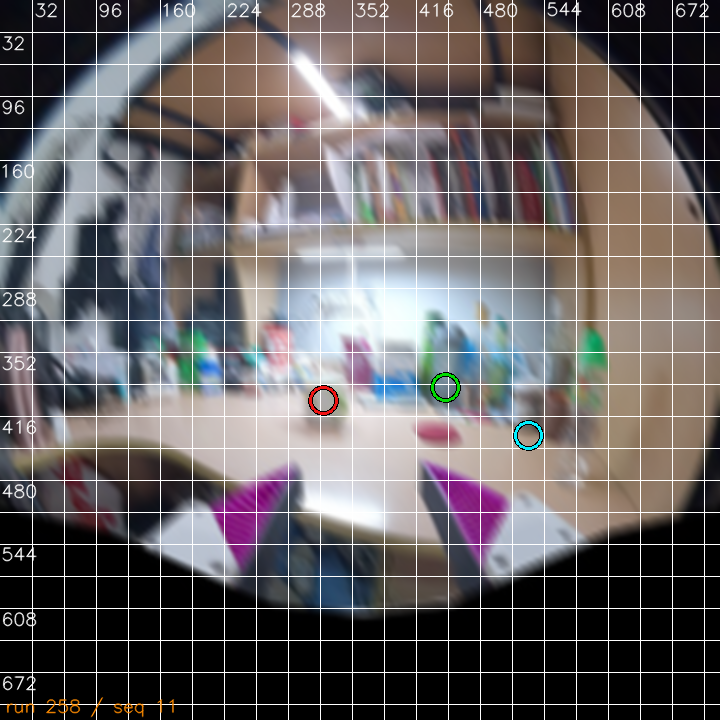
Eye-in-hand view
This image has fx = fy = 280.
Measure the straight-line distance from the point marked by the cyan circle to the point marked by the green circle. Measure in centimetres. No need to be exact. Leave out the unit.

25

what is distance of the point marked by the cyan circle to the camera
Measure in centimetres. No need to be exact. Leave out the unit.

51

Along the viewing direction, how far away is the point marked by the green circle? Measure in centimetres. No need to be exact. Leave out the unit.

69

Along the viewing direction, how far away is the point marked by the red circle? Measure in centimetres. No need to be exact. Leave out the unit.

57

